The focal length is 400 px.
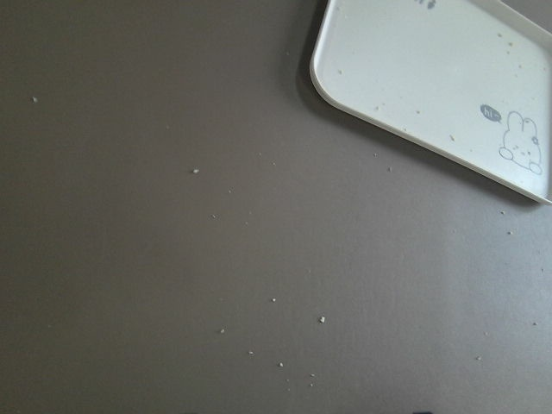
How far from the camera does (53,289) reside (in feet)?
0.779

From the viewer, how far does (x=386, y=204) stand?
1.110 feet

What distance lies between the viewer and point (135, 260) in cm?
25.8

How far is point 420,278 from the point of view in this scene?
1.093 feet

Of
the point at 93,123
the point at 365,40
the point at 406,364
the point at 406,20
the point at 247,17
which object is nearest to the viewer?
the point at 93,123

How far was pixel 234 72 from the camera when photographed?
0.316 m

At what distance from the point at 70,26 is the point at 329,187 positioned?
221mm

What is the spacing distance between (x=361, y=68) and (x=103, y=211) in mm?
251

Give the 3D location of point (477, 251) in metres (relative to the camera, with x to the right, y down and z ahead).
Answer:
(0.182, 0.038, 0.362)

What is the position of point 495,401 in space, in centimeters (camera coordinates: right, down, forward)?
(18.1, 15.9, 33.0)

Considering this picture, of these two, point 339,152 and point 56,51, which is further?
point 339,152

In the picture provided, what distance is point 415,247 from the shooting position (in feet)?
1.110

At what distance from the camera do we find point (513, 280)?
0.370 meters

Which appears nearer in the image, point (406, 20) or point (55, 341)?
point (55, 341)

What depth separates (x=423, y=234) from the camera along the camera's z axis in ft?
1.131

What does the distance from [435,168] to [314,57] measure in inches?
5.86

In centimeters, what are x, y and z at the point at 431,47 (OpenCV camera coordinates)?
(15.6, -16.2, 40.2)

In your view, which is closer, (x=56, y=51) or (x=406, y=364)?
(x=56, y=51)

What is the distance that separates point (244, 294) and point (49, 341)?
12.0 centimetres

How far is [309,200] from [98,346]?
0.574 feet

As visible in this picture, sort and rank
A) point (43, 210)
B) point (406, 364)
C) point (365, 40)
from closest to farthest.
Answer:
point (43, 210)
point (406, 364)
point (365, 40)

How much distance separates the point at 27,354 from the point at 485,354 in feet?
1.112

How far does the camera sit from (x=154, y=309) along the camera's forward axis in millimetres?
255
